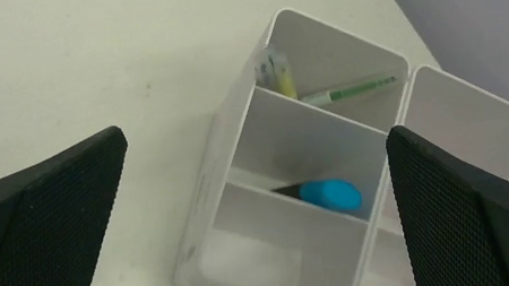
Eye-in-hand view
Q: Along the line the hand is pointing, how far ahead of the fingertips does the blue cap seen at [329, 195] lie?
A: 3.8 cm
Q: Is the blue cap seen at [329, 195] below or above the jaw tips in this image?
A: below
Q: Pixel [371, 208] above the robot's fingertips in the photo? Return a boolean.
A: false
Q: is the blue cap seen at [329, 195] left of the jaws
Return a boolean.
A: false
